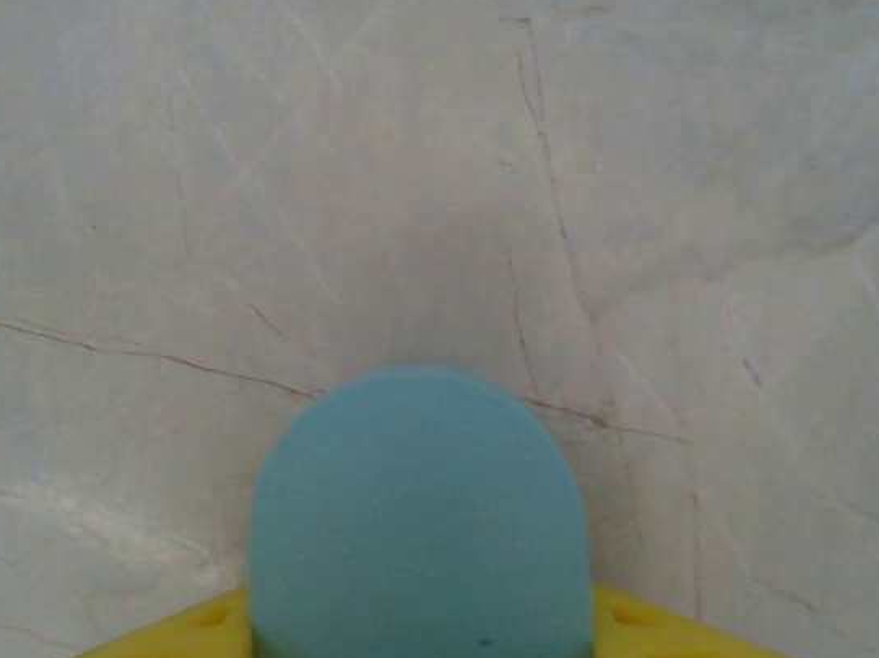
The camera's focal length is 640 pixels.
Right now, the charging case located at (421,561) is 0.9 inches from the gripper tips.
